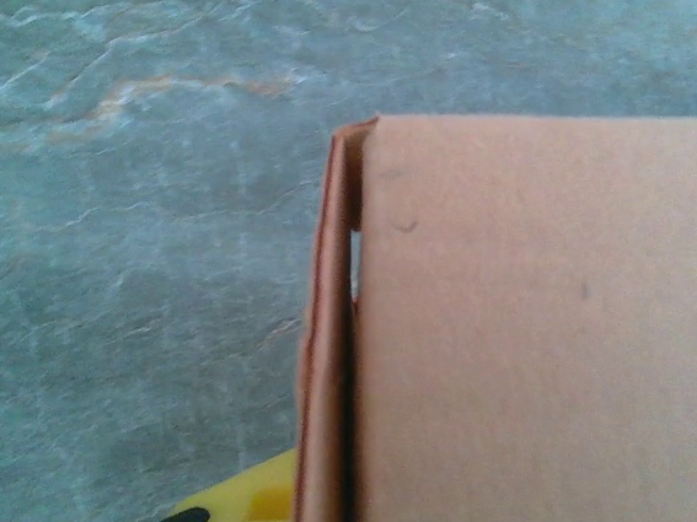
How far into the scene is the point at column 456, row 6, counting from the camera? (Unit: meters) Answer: 0.278 m
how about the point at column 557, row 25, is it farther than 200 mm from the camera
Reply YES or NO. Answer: YES
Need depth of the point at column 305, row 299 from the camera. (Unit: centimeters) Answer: 21.5 cm
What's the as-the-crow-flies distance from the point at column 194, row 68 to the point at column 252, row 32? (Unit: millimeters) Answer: 33 mm
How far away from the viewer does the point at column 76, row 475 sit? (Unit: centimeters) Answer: 16.3 cm
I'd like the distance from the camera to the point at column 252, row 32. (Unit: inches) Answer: 8.2 in
